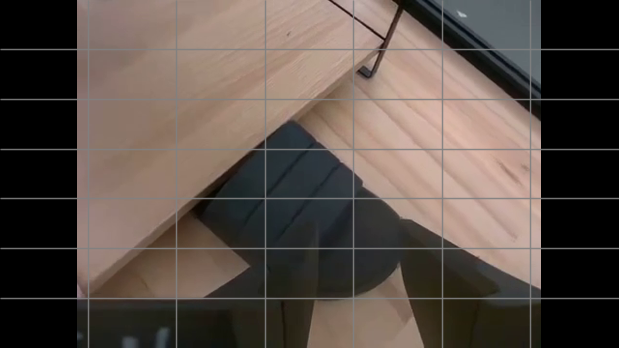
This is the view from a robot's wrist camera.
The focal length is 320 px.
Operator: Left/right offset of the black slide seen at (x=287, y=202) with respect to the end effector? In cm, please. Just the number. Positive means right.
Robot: -4.1
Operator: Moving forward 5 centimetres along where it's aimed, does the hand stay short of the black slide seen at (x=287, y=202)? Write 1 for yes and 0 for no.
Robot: 1
